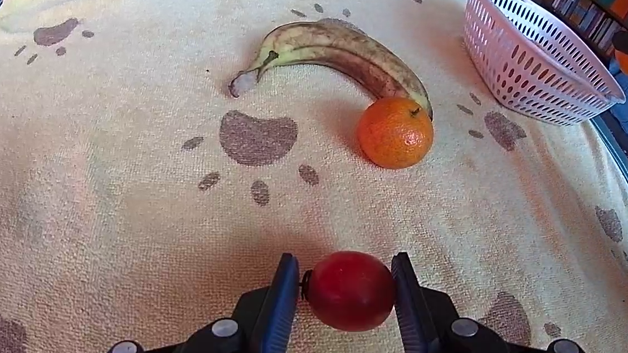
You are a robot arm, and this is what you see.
open gripper how much for the tangerine at (395, 133), in cm?
=> 4.0 cm
In this picture, how far from the camera is the paw-print blanket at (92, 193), in cm?
=> 12.5 cm
How much distance separates the camera from the cherry tomato at (349, 291), in cm?
=> 10.7 cm
Please give distance of the cherry tomato at (349, 291) from the paw-print blanket at (92, 193). Measure in cm.
=> 12.1 cm
